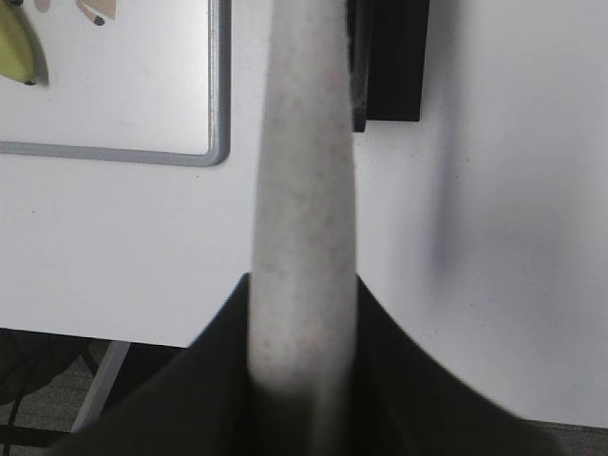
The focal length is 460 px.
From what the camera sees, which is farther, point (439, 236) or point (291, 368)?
point (439, 236)

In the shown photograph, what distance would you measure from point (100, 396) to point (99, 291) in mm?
373

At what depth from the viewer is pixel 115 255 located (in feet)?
1.044

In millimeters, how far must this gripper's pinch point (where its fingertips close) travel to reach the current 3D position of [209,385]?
51

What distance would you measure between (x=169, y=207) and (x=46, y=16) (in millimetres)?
133

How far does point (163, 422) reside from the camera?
0.201ft

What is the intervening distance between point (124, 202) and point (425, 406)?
0.918 feet

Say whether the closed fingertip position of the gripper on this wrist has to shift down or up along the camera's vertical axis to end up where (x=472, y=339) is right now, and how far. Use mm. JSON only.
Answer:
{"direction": "down", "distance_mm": 57}

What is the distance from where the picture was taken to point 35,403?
1.328 metres

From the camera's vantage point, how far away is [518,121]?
0.867ft

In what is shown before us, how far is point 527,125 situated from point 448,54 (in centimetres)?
6.0

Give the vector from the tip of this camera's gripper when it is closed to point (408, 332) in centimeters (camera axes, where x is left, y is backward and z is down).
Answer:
(-6.8, -18.3, 5.4)

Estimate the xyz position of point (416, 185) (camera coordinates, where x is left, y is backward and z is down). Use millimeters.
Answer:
(-67, -280, -15)

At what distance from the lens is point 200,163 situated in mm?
287

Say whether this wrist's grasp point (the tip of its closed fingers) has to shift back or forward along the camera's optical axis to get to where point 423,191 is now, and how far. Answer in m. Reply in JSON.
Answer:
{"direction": "forward", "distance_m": 0.159}

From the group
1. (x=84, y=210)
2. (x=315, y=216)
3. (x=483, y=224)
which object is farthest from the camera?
(x=84, y=210)

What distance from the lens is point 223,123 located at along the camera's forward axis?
0.284 meters

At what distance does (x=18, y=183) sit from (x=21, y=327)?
0.108m

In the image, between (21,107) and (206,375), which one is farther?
(21,107)

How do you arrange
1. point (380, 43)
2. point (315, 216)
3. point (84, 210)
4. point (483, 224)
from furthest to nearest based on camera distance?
point (84, 210) → point (483, 224) → point (380, 43) → point (315, 216)

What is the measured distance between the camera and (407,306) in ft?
0.982

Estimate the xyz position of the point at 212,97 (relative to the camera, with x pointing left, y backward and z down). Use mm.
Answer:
(56, -278, -67)

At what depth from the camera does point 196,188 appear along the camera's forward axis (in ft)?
0.982

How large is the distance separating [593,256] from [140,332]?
11.67 inches

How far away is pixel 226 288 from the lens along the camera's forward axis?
314 millimetres

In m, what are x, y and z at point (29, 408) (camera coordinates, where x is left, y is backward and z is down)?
(0.785, -1.335, 0.566)

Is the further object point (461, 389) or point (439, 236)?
point (439, 236)
